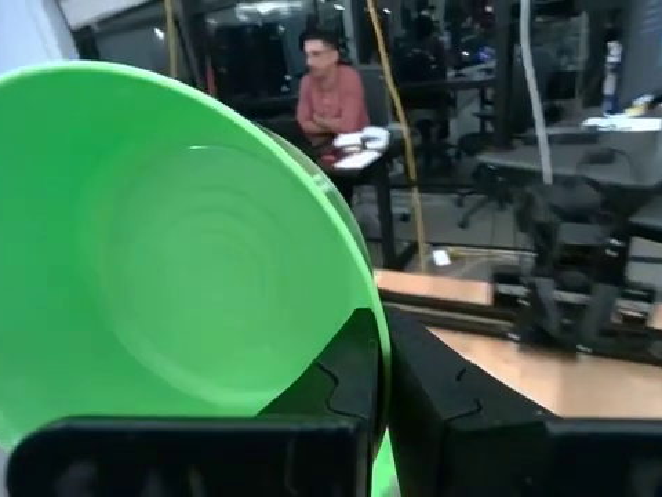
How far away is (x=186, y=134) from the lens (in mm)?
124

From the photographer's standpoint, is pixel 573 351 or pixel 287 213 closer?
pixel 287 213

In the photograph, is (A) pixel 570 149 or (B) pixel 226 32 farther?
(B) pixel 226 32

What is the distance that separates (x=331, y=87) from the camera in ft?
8.712

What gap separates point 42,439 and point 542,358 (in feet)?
2.667

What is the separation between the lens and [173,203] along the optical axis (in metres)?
0.135

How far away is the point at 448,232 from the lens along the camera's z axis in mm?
3227

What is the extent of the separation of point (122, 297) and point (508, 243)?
3.050 meters

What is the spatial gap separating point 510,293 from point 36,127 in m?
0.570

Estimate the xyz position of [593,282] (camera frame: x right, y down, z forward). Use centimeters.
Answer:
(32.6, 4.2, 54.5)

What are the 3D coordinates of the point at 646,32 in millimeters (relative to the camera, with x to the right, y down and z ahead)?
(668, -458, 931)

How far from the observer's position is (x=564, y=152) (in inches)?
46.62

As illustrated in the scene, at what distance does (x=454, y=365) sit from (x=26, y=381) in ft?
0.412

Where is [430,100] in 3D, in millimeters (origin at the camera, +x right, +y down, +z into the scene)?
(795, -1180, 3549)

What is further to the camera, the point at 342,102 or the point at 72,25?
the point at 72,25

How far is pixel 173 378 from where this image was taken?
0.151 meters

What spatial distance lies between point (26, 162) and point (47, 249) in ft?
0.094

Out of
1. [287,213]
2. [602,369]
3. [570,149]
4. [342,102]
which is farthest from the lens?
[342,102]

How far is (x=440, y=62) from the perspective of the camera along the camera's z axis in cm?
353.0

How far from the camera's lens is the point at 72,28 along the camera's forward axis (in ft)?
12.816

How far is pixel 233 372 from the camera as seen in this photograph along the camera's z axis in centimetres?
14.7

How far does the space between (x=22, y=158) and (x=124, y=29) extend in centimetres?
462.7

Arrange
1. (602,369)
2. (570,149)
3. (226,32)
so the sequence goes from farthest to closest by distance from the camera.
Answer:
(226,32)
(570,149)
(602,369)
